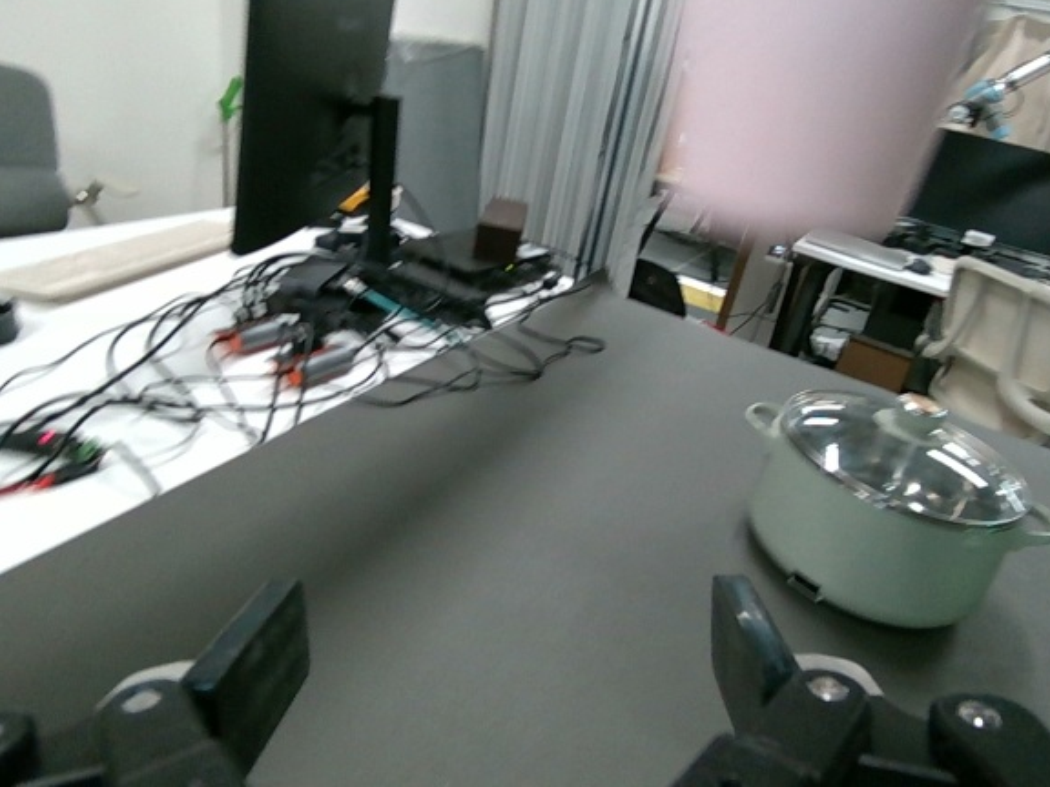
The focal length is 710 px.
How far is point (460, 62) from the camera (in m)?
2.399
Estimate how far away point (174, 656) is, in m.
0.501
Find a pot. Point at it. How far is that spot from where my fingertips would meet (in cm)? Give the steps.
Where the fingertips would meet: pixel (512, 624), depth ≈ 16.4 cm
Pot: pixel (888, 514), depth ≈ 60.7 cm
Ahead = object depth - fingertip depth = 60.7 - 16.4 = 44.3 cm
Right of the fingertips ≈ 29.7 cm
Down from the fingertips ≈ 7.4 cm
Straight-line distance = sqrt(ahead^2 + right^2 + down^2) = sqrt(44.3^2 + 29.7^2 + 7.4^2) = 53.8 cm
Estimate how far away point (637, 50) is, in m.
1.232
